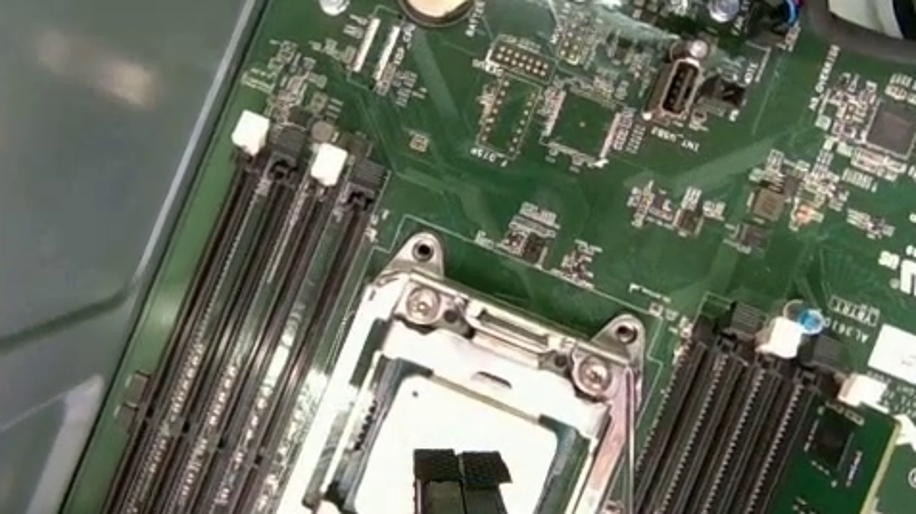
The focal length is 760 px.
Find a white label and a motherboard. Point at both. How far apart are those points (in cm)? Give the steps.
White label: at (903, 351), depth ≈ 19.1 cm
Motherboard: at (544, 198), depth ≈ 19.7 cm
Gap in the image plane ≈ 9.9 cm
Depth gap = 19.7 − 19.1 = 0.6 cm
Straight-line distance = √(gap in the image plane² + depth gap²) = √(9.9² + 0.6²) = 9.9 cm
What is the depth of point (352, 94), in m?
0.20
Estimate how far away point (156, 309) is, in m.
0.20
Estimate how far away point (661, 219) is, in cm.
19.5
